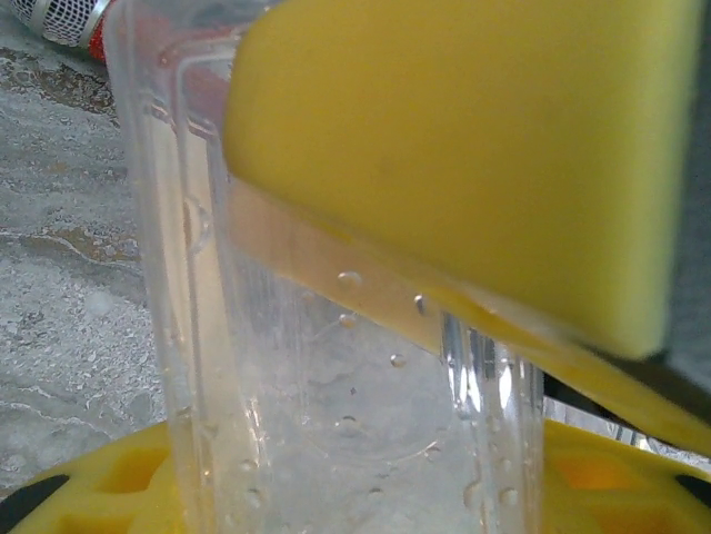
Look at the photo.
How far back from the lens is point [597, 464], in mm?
67

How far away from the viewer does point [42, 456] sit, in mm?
179

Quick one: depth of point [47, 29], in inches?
8.7

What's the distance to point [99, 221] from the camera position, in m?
0.226

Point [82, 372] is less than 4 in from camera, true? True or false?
false

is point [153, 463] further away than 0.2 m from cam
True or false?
false

